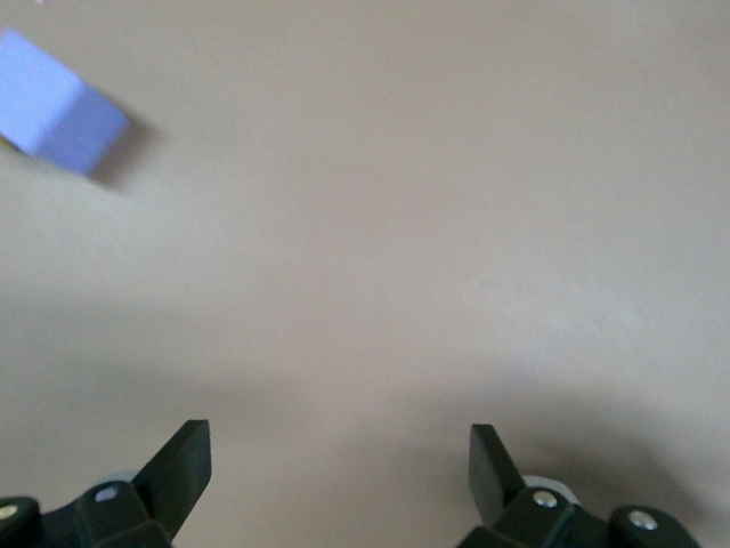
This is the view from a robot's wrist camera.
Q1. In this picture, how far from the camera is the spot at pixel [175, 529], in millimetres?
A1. 122

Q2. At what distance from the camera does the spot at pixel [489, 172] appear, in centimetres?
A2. 35.9

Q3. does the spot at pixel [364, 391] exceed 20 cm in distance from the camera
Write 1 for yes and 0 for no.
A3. 1

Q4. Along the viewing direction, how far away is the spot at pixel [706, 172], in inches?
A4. 14.6

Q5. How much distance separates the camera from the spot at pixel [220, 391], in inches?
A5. 13.3

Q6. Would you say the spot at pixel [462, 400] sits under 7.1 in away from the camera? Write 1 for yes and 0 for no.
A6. 0

